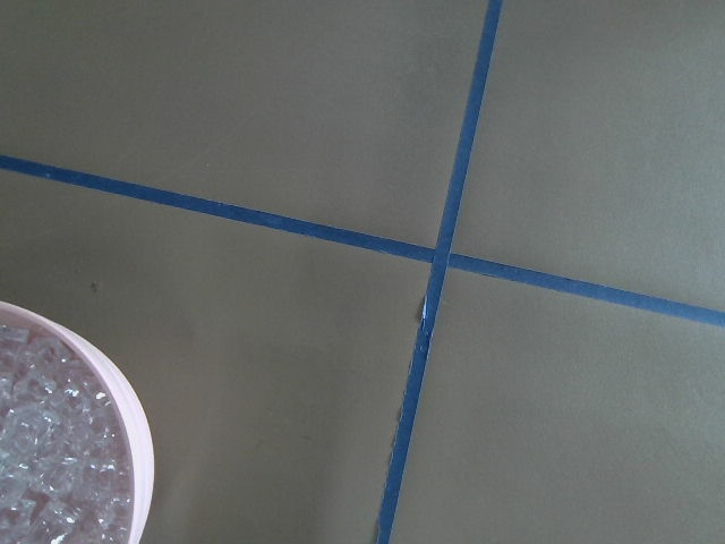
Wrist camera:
Say how far point (562, 413) is from point (580, 220). Use cm. Just the number.

13.5

For the log: distance between point (543, 387) and point (86, 185) in cm? Just the number.

35.3

How far away from the viewer does point (543, 387) sit in cm? Just the number.

35.7

how far apart point (267, 51) and point (395, 226)
Use cm. Just the number.

16.4

Let me know the depth of point (580, 220). Use cm. Just the number.

37.2

